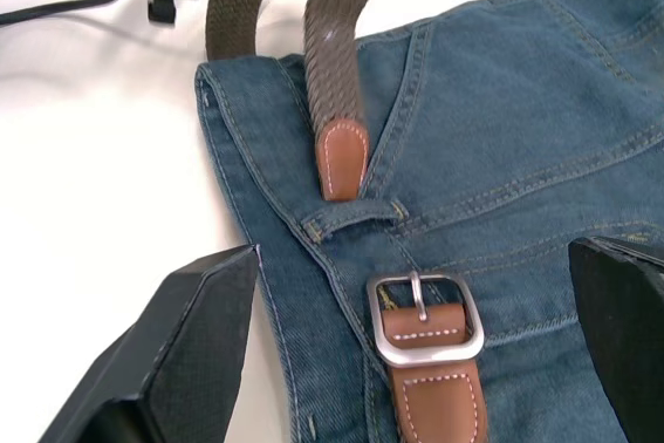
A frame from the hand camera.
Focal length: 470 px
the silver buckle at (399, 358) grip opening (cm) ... 3.9
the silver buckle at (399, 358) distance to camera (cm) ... 15.7
